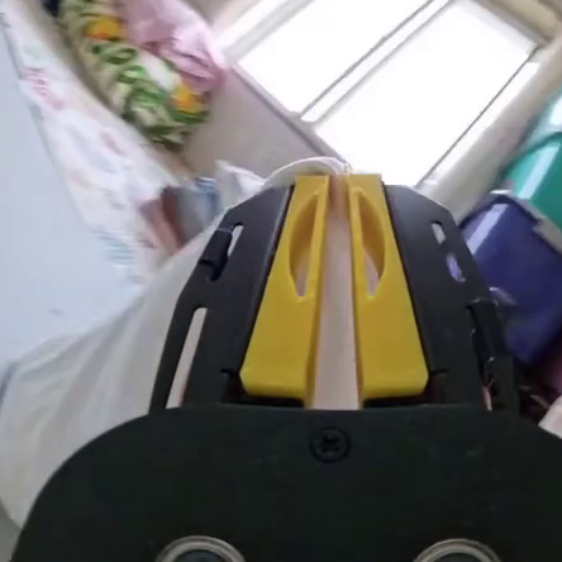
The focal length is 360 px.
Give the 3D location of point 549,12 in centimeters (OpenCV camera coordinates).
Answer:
(234.5, -218.9, 186.5)

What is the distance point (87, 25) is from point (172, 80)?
0.690 meters

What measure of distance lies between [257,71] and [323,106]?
2.450 ft

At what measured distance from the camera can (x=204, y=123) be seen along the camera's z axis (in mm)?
2367

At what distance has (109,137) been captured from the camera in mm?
1218

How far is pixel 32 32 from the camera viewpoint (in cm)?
110.6

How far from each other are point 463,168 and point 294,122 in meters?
1.208

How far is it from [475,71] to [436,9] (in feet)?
2.498

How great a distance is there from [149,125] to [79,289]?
1.871 meters

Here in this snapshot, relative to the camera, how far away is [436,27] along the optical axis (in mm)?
2303

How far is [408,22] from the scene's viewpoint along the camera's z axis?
2353 mm

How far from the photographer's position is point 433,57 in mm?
2308

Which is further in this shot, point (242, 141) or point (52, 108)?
point (242, 141)

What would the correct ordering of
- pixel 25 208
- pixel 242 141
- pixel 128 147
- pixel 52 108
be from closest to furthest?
1. pixel 25 208
2. pixel 52 108
3. pixel 128 147
4. pixel 242 141

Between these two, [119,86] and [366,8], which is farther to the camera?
[366,8]

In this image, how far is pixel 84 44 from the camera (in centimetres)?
166.4

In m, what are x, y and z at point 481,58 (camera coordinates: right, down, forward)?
(1.644, -1.741, 2.193)

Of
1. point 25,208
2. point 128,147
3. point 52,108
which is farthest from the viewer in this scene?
point 128,147

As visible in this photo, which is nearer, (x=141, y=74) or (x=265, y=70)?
(x=141, y=74)

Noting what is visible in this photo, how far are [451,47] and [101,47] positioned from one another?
8.758ft

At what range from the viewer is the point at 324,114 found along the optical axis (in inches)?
99.19

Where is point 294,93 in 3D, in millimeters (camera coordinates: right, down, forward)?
(79, -1509, 2620)

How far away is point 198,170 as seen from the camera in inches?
92.60
